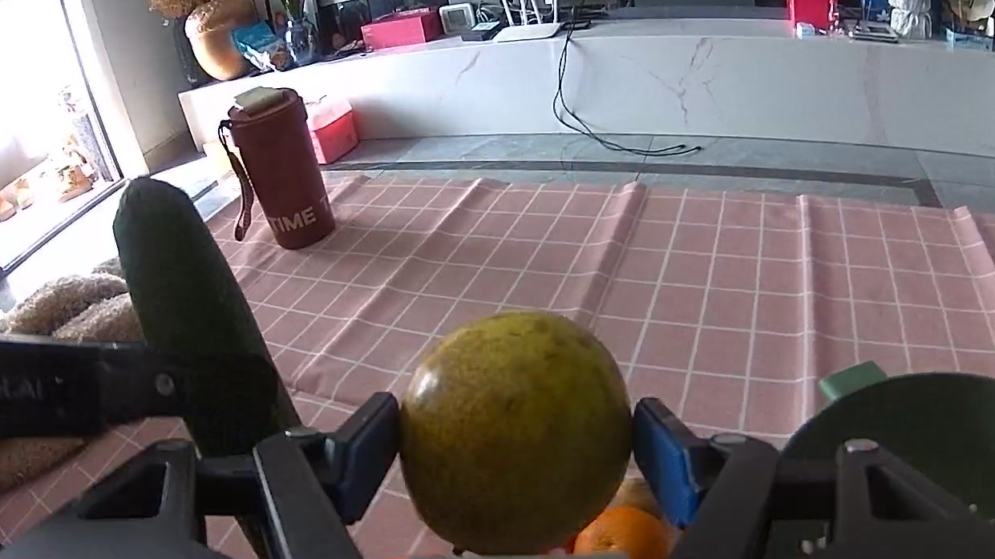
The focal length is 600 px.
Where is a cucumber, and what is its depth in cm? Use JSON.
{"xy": [186, 294], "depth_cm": 15.2}
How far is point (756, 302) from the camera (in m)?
0.42
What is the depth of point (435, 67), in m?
1.83
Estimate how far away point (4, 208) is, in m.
2.44
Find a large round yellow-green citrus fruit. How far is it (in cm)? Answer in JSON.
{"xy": [515, 413], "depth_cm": 11.1}
